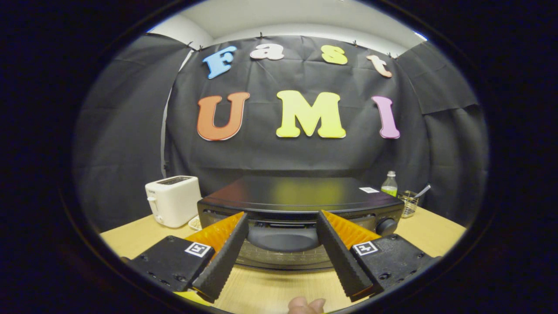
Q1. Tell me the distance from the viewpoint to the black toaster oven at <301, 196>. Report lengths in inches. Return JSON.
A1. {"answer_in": 8.5}

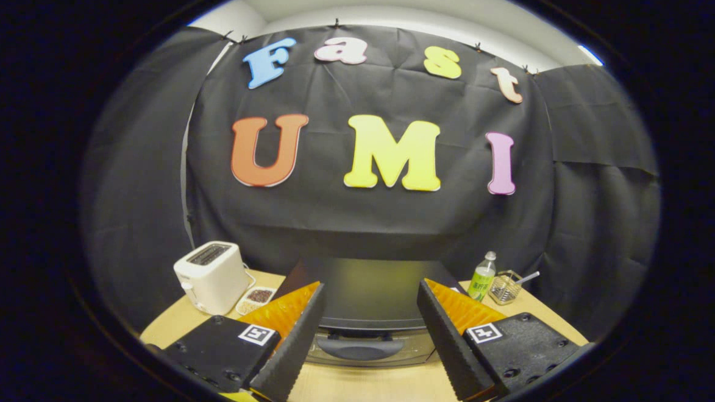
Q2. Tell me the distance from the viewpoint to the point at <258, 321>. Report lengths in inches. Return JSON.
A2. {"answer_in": 3.0}

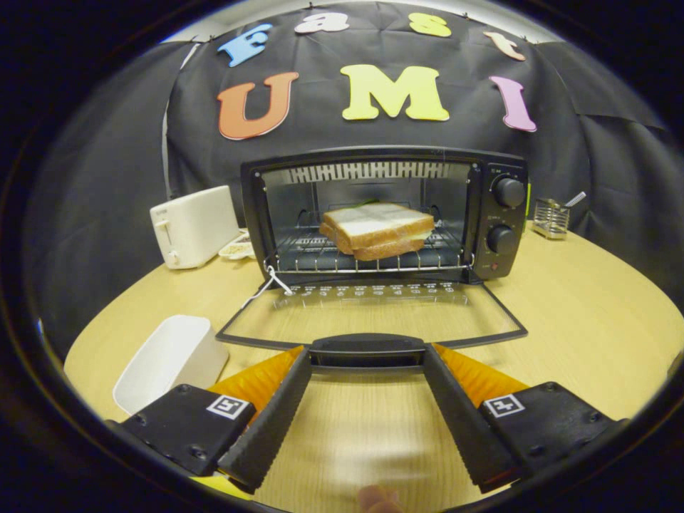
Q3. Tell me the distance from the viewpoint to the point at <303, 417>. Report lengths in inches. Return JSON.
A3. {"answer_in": 4.8}

